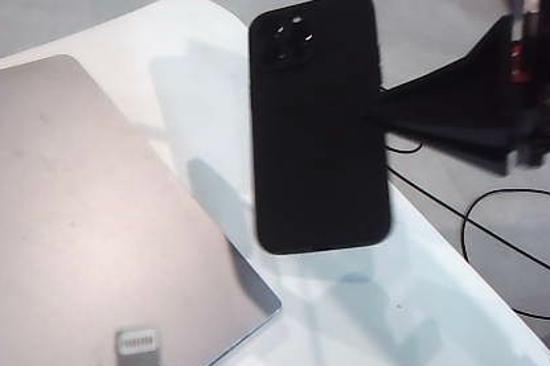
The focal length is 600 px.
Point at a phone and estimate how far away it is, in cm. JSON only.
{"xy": [314, 56], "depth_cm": 37.3}
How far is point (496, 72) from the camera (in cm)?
30.7
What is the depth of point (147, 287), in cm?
34.0
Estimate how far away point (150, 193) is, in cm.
37.7
